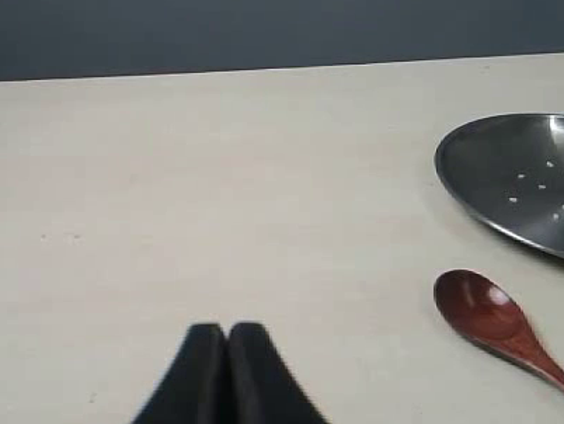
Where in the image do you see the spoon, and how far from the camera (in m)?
(529, 347), 0.367 m

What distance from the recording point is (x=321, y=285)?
411 mm

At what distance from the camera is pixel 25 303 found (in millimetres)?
386

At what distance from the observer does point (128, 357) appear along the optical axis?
0.356 m

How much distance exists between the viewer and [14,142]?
1.799 feet

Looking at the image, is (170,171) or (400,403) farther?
(170,171)

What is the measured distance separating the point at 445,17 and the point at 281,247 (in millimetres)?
606

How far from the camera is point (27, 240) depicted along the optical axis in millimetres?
437

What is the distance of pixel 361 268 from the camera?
0.425 metres

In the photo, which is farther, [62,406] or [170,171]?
[170,171]

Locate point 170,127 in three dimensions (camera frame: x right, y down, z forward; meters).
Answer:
(-0.094, -0.072, 0.577)

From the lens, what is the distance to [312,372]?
353 millimetres

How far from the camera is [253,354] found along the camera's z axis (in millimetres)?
103

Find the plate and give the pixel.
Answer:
(501, 160)

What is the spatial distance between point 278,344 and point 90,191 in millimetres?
200

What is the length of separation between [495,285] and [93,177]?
0.287 metres

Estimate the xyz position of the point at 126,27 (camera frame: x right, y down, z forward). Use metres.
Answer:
(-0.196, -0.234, 0.857)

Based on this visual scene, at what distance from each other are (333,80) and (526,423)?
0.405m

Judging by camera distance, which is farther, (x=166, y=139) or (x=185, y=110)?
(x=185, y=110)
